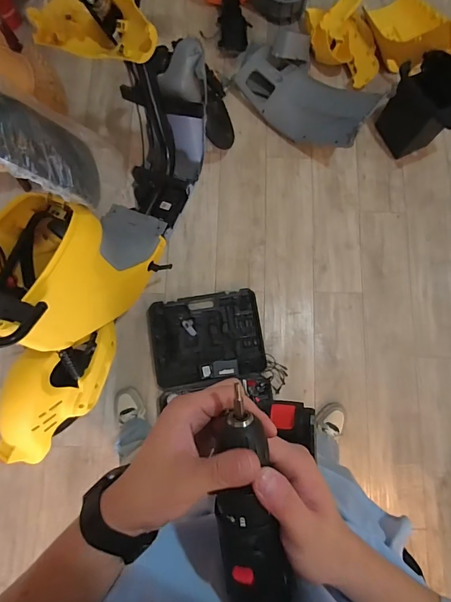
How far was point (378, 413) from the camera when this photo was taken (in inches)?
56.22

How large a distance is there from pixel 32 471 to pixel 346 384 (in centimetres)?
116.9

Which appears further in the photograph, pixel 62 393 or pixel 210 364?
pixel 210 364

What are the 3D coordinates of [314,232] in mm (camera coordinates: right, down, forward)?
(362, -281, 1478)

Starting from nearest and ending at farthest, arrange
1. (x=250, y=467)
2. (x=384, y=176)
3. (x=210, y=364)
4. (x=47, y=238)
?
(x=250, y=467) → (x=47, y=238) → (x=210, y=364) → (x=384, y=176)

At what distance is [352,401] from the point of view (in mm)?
1419

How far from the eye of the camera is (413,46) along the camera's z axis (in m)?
1.320

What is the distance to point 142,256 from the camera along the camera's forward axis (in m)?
1.185

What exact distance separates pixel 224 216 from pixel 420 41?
94.7 centimetres

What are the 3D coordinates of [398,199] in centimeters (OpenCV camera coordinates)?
(72.3, -42.7, 151.0)

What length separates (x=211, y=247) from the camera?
1.495 m

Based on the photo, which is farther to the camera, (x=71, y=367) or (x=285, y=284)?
(x=285, y=284)

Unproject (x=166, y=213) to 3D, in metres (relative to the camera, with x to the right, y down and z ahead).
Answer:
(-0.198, -0.299, 1.243)

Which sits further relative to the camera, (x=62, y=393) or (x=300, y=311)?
(x=300, y=311)

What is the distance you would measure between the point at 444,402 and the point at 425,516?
42.8 cm

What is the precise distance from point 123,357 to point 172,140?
0.816 meters

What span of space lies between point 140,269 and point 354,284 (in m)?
0.866

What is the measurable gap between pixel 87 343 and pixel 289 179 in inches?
39.78

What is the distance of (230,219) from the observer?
1.521 m

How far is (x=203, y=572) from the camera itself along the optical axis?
34.7 centimetres

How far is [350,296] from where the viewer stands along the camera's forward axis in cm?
148.0

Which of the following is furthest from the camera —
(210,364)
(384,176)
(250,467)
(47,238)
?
(384,176)

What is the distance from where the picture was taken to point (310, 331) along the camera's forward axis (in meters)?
1.459
